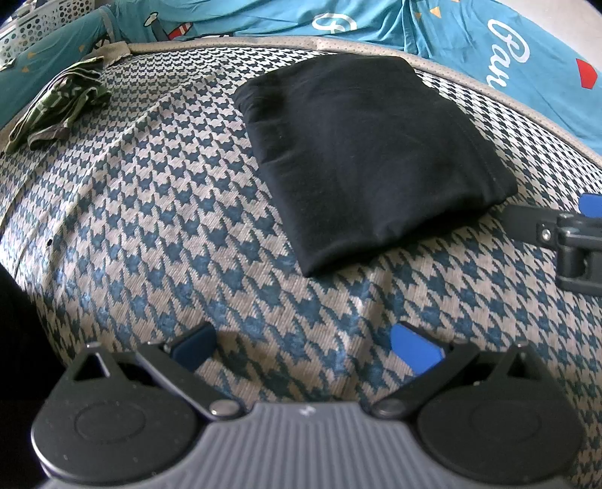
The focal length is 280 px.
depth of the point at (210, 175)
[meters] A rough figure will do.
Approx. 0.21 m.
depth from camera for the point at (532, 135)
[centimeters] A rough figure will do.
Approx. 27 cm.
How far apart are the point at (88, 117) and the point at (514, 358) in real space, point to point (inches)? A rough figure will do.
Approx. 20 in.
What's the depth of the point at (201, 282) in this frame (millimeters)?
Approx. 161 mm.
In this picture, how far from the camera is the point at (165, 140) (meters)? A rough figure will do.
Approx. 0.24 m.
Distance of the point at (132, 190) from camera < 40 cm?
Yes.
